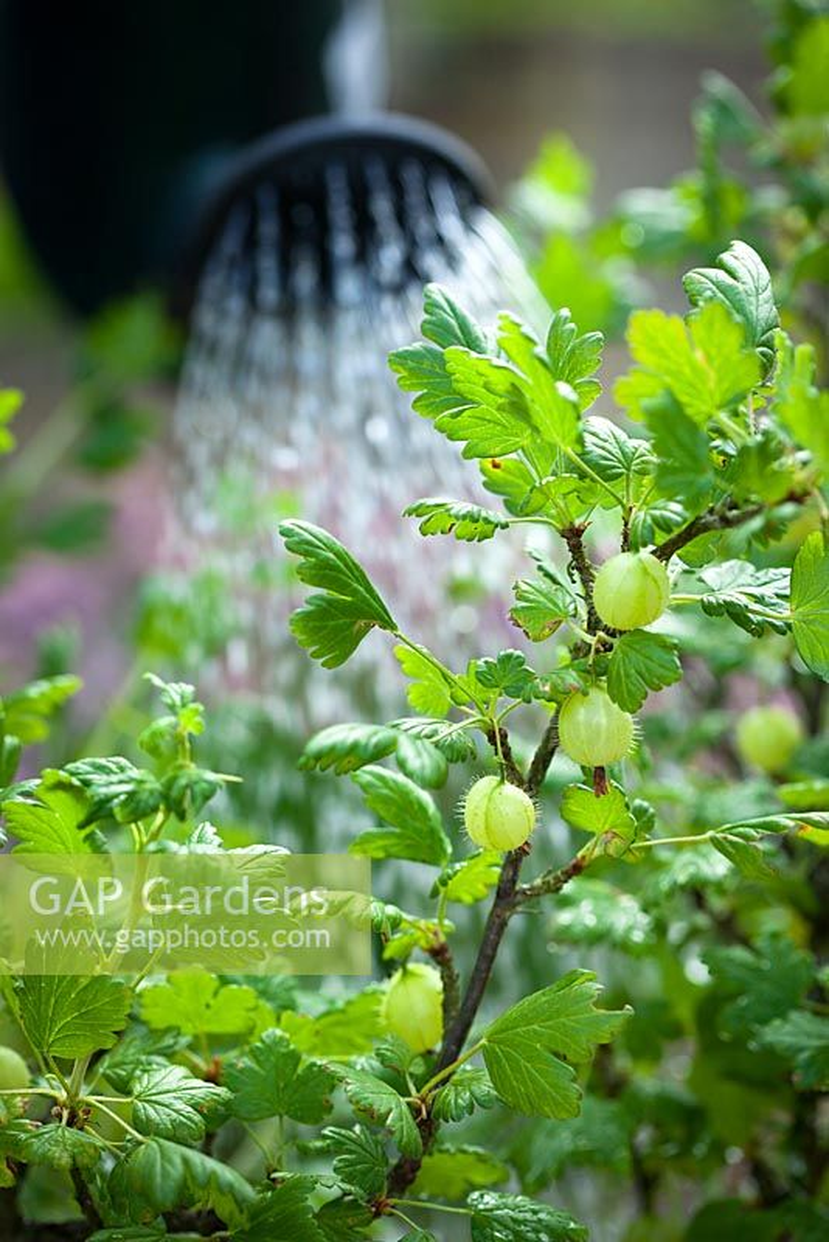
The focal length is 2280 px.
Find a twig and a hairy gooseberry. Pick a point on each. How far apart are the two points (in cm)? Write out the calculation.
Twig: pixel (485, 954), depth ≈ 54.5 cm
Hairy gooseberry: pixel (415, 1006), depth ≈ 56.3 cm
Gap across the image ≈ 2.3 cm
Depth gap = 56.3 - 54.5 = 1.8 cm
Distance = sqrt(gap across the image^2 + depth gap^2) = sqrt(2.3^2 + 1.8^2) = 2.9 cm
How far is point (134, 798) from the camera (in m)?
0.509
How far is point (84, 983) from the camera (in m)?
0.527
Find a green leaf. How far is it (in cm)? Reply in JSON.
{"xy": [547, 1045], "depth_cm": 52.2}
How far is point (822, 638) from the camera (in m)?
0.520
